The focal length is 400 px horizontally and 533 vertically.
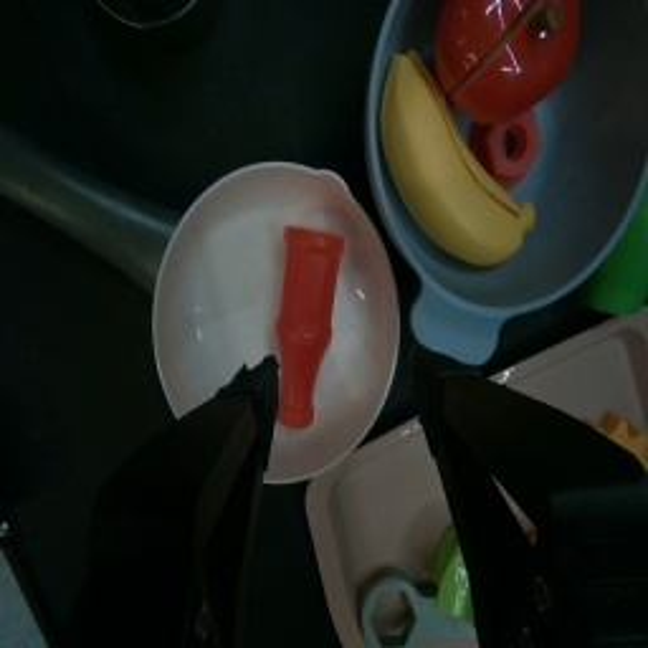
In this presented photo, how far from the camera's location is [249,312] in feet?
0.702

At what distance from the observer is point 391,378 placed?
0.668 ft

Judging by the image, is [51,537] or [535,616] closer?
[535,616]

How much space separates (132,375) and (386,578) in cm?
17.8

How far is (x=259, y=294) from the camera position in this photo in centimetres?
21.3

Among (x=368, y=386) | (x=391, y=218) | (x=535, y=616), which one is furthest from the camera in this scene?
(x=368, y=386)

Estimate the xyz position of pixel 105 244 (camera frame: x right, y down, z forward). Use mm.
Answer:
(-109, -29, 195)

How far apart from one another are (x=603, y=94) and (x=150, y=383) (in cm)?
25.1

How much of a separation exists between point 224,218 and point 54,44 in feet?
0.358

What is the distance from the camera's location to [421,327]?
8.04 inches

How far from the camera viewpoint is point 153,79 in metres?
0.205

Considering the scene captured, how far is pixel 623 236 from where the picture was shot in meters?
0.184

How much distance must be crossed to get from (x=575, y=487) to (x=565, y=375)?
0.644 ft

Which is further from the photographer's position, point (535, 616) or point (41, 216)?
point (41, 216)

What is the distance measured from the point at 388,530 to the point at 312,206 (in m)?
0.157

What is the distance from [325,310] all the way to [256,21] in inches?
4.65

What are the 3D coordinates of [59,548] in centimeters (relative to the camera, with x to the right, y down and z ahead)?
(-15.9, 10.1, 23.5)

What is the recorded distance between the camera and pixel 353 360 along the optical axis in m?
0.220

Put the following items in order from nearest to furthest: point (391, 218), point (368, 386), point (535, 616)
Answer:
1. point (535, 616)
2. point (391, 218)
3. point (368, 386)

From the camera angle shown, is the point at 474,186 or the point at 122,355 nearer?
the point at 474,186

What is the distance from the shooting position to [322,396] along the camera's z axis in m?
0.220

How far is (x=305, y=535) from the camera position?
0.808 ft

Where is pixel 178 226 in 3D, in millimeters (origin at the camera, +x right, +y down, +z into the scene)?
(-68, -33, 182)
